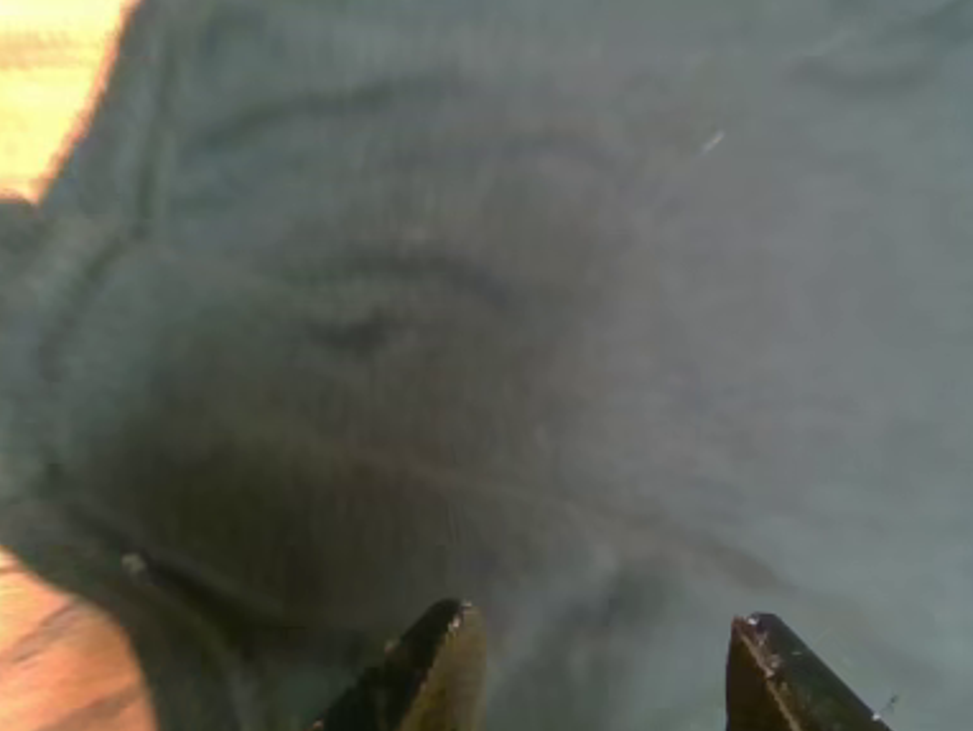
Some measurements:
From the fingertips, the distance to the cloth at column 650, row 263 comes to 3.1 inches.
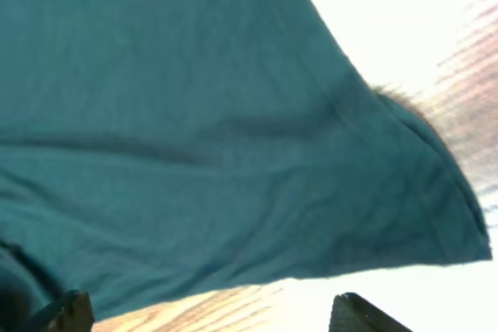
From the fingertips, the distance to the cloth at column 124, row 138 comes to 8.5 inches.
